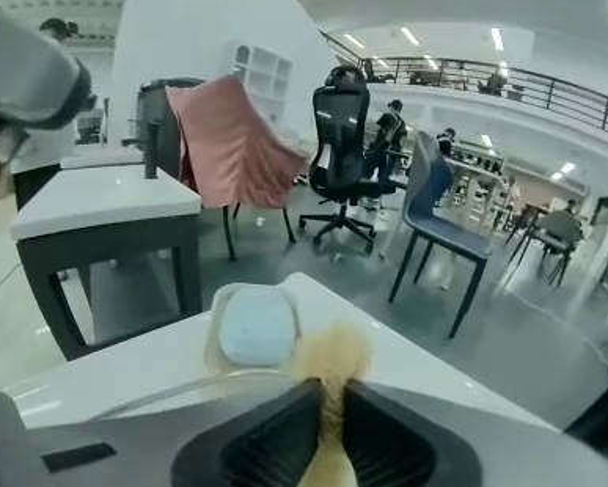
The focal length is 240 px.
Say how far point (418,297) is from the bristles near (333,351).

1192 mm.

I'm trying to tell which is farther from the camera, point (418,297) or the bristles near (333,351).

Point (418,297).

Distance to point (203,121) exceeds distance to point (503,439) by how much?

856 mm.

